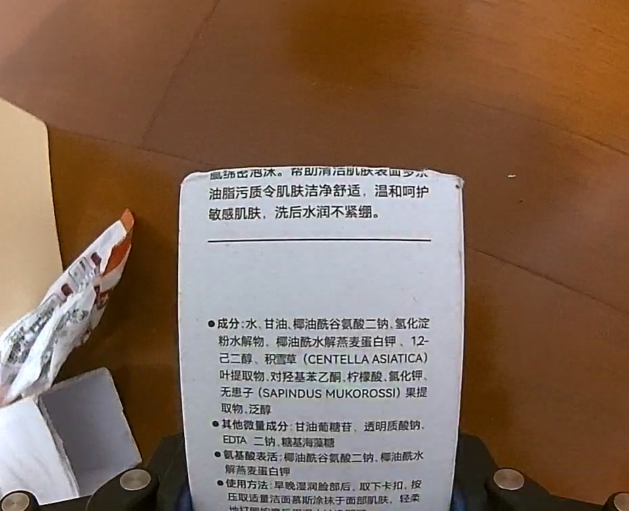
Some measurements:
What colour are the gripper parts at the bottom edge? black with silver bolts
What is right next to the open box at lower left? a crumpled wrapper
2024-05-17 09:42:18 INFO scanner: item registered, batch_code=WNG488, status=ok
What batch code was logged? WNG488
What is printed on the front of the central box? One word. text
Looking at this photo, what's the depth of the spot at (169, 375)? Roughly is fine. Use a full sentence. Along the camera's viewing axis, the spot at (169, 375) is 0.21 m out.
Looking at this photo, is the spot at (192, 326) or the floor at (528, 67) farther from where the picture was taken? Use a full sentence. In terms of distance to the camera, between the spot at (192, 326) and the floor at (528, 67) the larger belongs to the floor at (528, 67).
